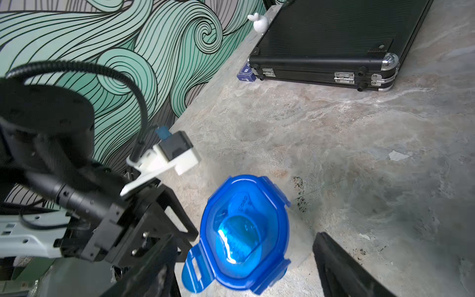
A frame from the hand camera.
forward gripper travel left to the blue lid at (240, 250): 1.0 in.
